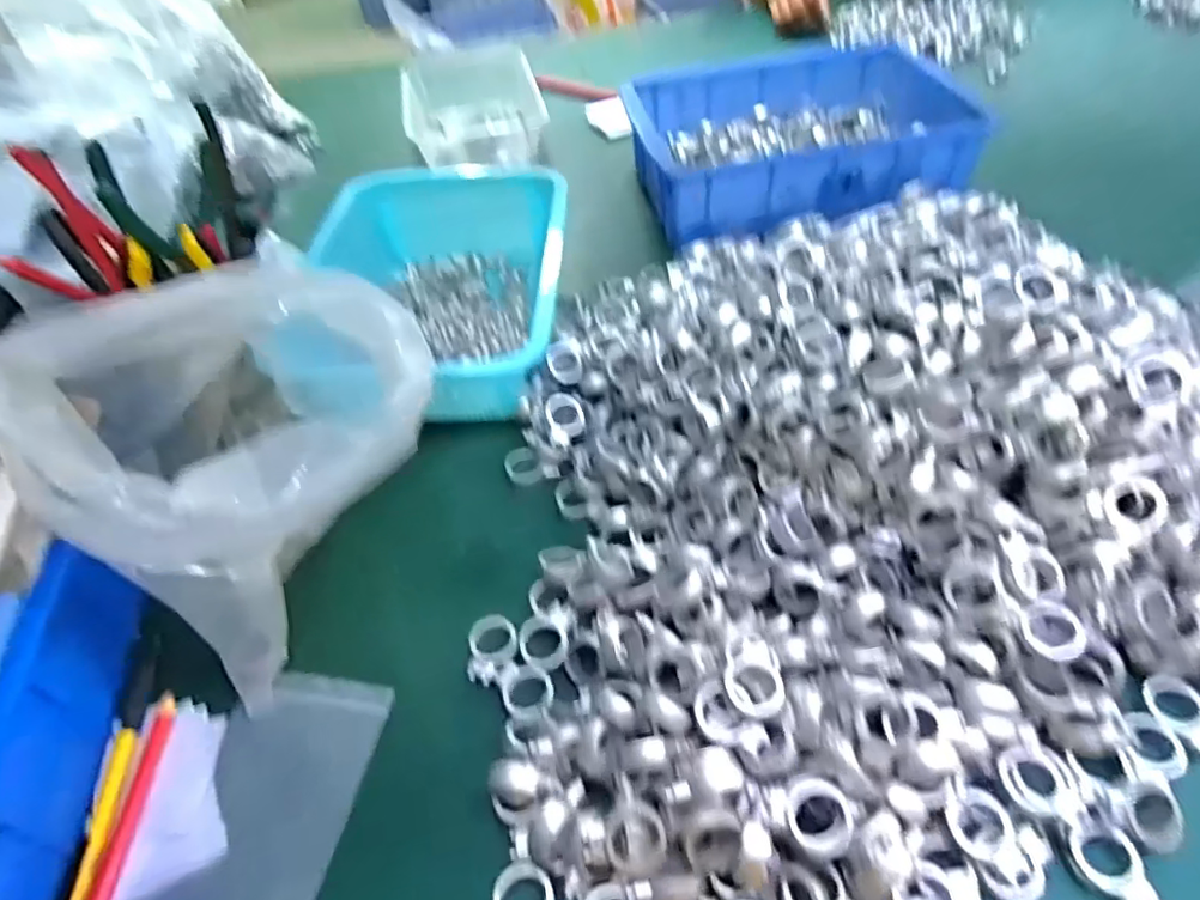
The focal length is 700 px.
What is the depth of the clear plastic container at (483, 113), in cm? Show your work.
Edge pixels: (401, 106), (546, 106)
Physical span: about 16.6 cm
Span in pixels = 546 - 401 = 145 px
Distance = focal length * physical span / span in pixels = 700 * 16.6 / 145 = 80.1 cm
